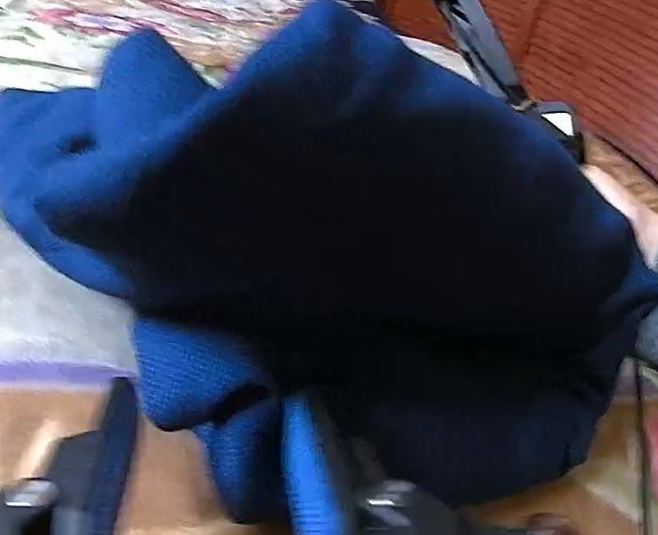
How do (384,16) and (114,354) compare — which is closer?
(114,354)

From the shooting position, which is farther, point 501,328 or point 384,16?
point 384,16

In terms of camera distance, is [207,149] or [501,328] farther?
[501,328]

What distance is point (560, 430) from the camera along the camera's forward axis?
17.0 centimetres

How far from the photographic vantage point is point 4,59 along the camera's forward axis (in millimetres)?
402

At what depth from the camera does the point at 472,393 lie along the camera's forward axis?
0.504ft

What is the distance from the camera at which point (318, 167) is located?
0.330ft

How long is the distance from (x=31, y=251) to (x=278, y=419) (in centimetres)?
15.4

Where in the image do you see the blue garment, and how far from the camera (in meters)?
(310, 202), 0.104 meters

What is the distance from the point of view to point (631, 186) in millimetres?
805

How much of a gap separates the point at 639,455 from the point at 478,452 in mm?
148

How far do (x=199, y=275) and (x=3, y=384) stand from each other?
3.11 inches

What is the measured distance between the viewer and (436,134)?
0.348 ft

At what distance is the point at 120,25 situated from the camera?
0.626 meters

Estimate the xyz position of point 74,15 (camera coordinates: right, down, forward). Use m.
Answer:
(-0.340, -0.360, 0.624)

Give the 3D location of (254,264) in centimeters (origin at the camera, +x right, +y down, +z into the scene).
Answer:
(-1.5, -0.1, 10.7)

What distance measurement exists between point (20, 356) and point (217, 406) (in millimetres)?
80

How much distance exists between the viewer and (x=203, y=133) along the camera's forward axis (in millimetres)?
90
